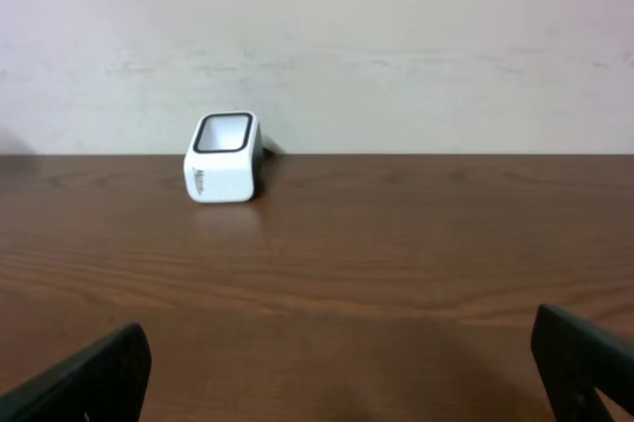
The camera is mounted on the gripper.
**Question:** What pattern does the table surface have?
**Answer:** Wood grain

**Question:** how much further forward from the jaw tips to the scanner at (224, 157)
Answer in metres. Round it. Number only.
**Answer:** 0.38

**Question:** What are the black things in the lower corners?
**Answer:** Gripper fingers

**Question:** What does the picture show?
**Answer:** A small white device with a dark-rimmed square face sits on a brown wooden surface near a pale wall, with black gripper fingers at the lower corners.

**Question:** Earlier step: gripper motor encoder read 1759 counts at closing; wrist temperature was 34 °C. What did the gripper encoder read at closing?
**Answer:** The gripper encoder read 1759 counts at closing.

